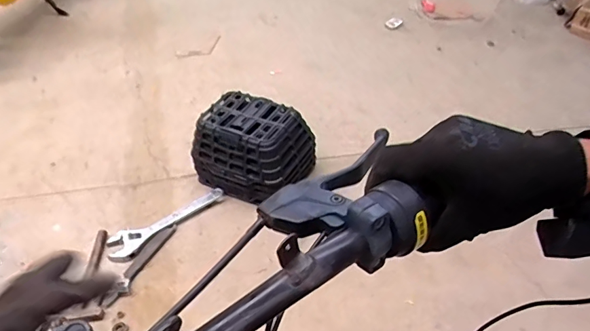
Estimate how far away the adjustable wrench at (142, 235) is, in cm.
124.8
